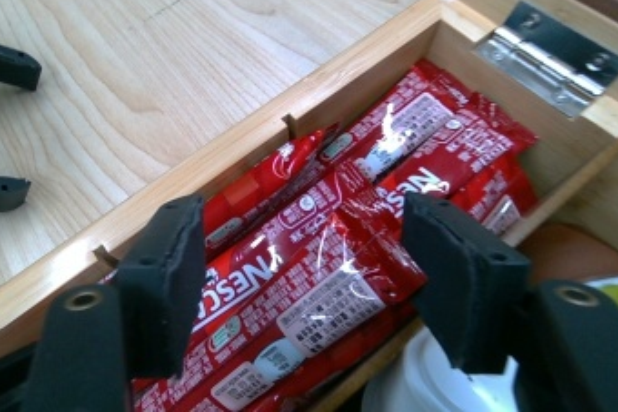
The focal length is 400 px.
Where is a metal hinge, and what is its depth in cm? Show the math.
Location: (551, 58)
Edges: (503, 24), (602, 92)
Apparent span = sqrt((602 - 503)^2 + (92 - 24)^2) = 120 px
True span ≈ 3.7 cm
Distance from the camera = focal length * true span / apparent span = 400 * 3.7 / 120 = 12.3 cm
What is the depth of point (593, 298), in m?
0.062
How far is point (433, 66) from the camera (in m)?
0.151
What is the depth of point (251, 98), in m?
0.222
